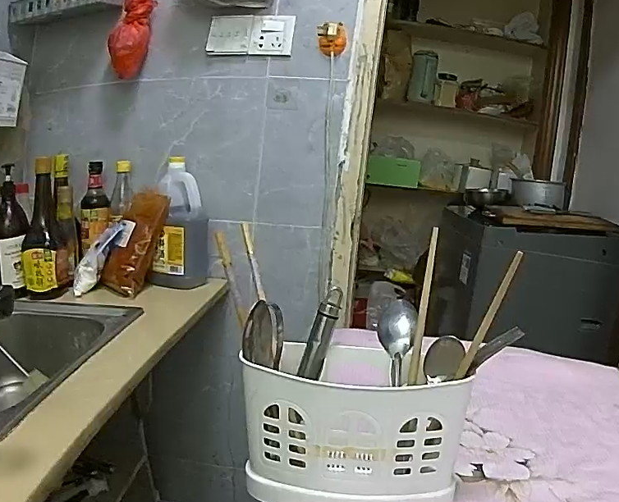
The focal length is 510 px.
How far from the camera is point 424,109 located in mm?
2246

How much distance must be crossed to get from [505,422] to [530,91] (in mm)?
2056

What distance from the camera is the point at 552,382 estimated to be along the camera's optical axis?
2.108 ft

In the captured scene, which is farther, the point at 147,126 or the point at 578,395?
the point at 147,126

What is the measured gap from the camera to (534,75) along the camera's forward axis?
2.131 metres

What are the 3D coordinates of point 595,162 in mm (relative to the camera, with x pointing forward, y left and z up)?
(1698, -1060, 391)

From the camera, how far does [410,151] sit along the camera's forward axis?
7.352ft

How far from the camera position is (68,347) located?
81.5cm

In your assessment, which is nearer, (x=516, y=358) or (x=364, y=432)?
(x=364, y=432)

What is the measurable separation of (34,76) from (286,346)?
1.014 meters

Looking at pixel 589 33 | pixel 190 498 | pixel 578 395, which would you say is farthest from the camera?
pixel 589 33

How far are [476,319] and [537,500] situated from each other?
1009 mm

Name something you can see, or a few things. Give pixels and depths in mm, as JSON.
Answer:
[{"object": "white slotted utensil holder", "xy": [358, 428], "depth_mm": 362}, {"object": "sink", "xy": [22, 351], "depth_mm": 822}, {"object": "counter", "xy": [25, 449], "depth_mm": 425}, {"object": "doorway", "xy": [518, 120], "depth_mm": 2141}]

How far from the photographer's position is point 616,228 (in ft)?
4.336

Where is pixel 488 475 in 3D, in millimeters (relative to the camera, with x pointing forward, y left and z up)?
(434, -173, -217)

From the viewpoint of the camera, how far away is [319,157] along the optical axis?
99.4 centimetres

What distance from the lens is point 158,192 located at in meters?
0.967

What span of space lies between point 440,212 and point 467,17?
971mm
